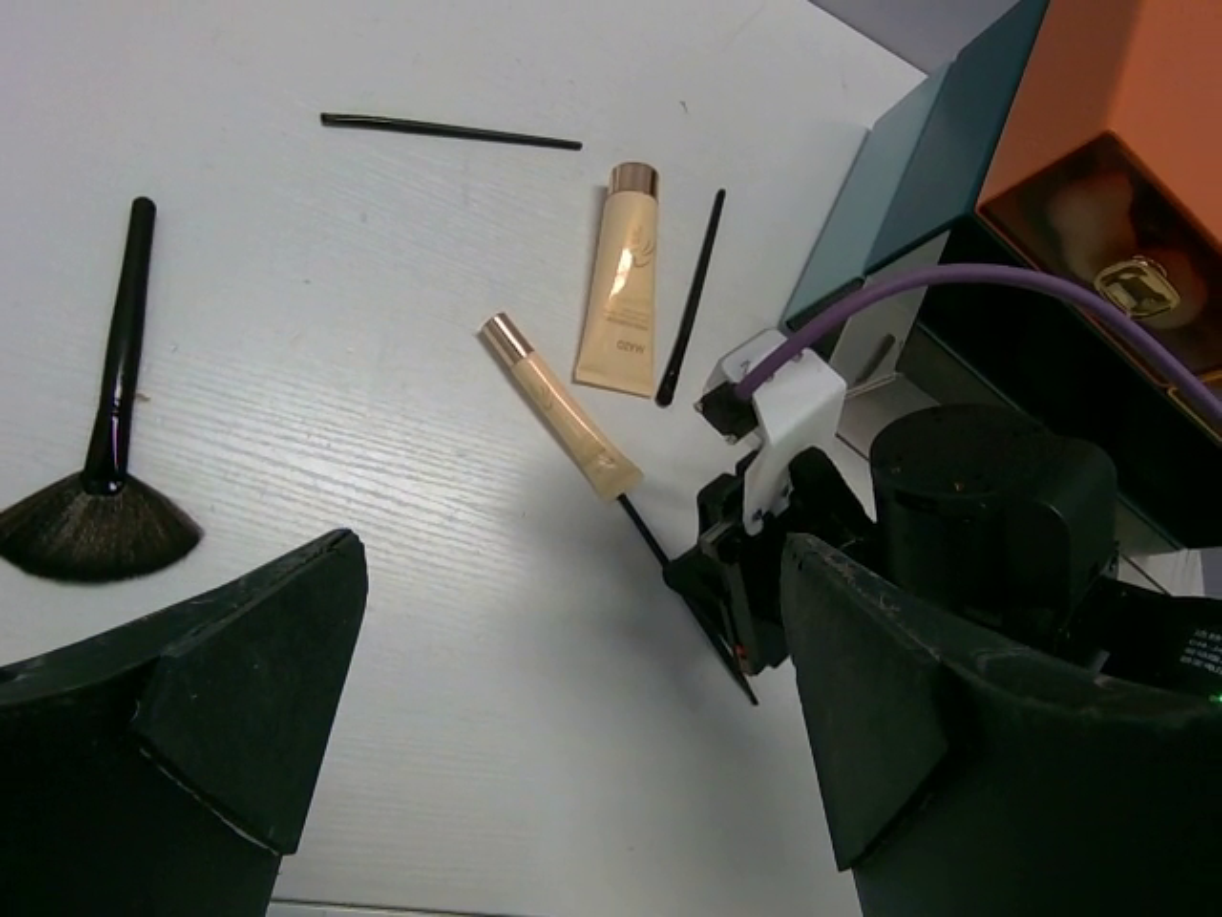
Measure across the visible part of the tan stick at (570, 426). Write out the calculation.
Real span ≈ 12.6 cm
Edge pixels: (484, 324), (625, 490)
Span in pixels = sqrt((625 - 484)^2 + (490 - 324)^2) = 218 px
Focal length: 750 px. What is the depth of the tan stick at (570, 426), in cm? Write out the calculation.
Depth = focal length * real span / span in pixels = 750 * 12.6 / 218 = 43.3 cm
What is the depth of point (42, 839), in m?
0.07
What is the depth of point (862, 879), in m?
0.10
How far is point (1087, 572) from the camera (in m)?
0.24
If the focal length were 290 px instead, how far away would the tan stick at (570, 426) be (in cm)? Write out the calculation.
Depth = focal length * real span / span in pixels = 290 * 12.6 / 218 = 16.8 cm
